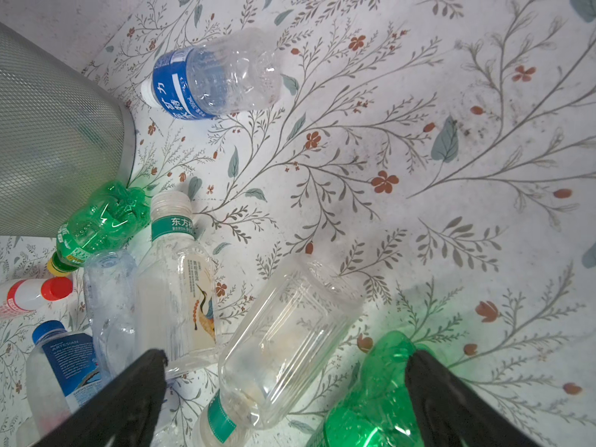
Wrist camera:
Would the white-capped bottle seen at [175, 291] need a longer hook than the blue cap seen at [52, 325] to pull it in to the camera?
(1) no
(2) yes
1
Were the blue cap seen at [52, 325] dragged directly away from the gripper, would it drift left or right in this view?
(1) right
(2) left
2
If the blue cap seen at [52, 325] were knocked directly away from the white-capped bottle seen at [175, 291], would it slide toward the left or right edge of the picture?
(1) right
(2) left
2
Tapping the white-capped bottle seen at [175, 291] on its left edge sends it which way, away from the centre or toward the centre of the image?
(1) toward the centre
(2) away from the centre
1
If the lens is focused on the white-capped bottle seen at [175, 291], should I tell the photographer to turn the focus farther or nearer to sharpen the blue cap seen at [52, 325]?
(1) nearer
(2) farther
2
